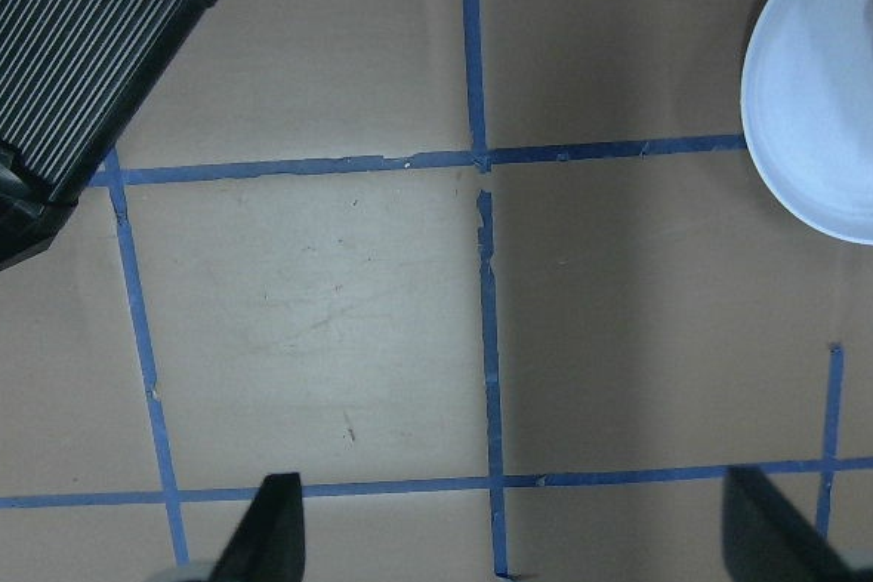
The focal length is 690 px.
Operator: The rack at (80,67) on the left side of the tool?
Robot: Yes.
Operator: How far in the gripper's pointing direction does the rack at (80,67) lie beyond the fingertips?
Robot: 261 millimeters.
